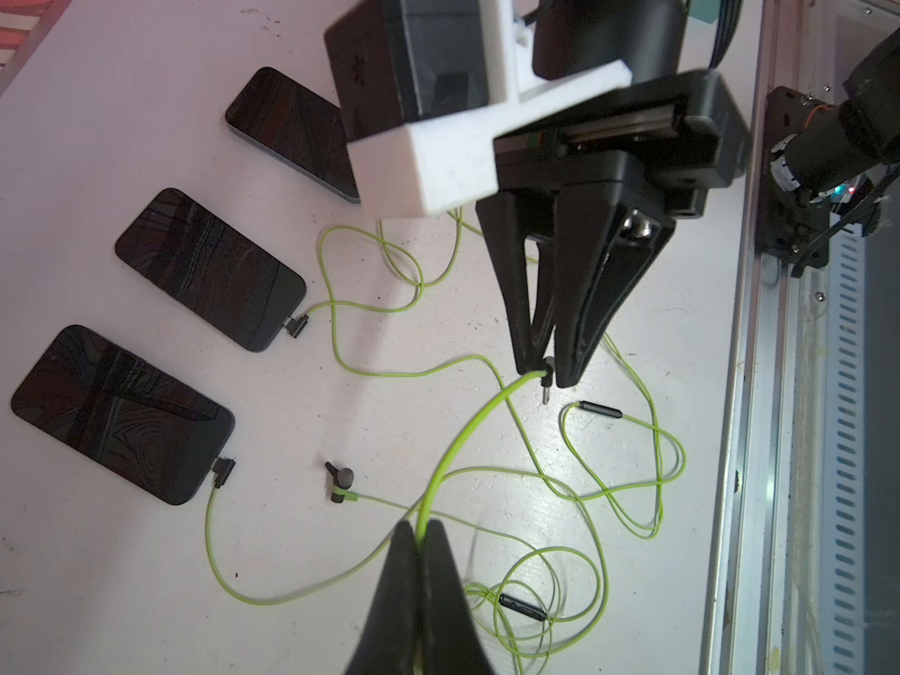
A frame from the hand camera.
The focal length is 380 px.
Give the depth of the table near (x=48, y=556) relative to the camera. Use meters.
0.261 meters.
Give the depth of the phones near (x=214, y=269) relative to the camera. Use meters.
0.313 meters.
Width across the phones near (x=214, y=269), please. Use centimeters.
7.1 centimeters.
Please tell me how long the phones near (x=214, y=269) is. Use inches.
5.9 inches.
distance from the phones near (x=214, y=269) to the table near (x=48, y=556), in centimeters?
22.0 centimeters.
